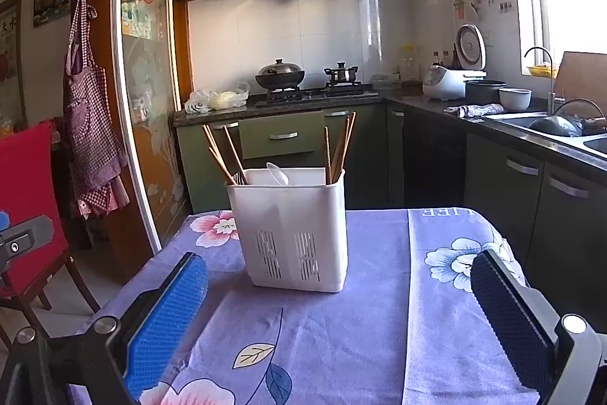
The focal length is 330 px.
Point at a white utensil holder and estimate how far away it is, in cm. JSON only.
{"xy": [292, 229], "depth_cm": 38.2}
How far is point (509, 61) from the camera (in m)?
1.487
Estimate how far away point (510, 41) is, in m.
1.451
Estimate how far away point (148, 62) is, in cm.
143.2
